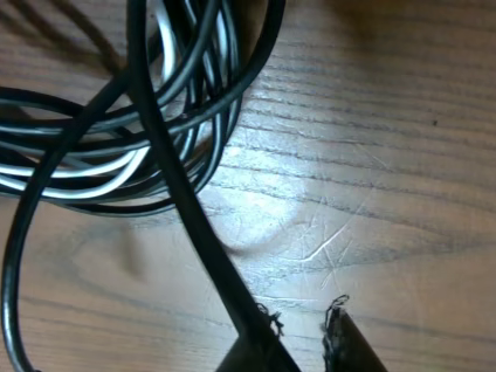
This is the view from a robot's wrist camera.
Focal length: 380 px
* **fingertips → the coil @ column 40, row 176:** 0.10 meters.
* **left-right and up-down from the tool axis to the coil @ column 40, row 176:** Left: 0.09 meters / up: 0.03 meters.
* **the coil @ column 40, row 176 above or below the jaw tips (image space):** Above.
